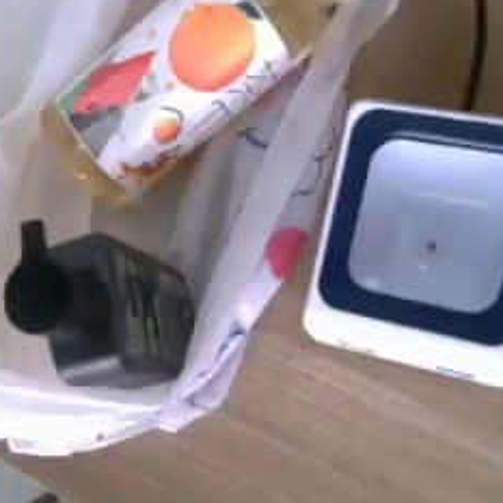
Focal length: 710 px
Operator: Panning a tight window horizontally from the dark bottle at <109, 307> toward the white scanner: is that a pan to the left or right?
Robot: right
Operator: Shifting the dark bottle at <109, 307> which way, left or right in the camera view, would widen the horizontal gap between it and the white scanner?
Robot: left
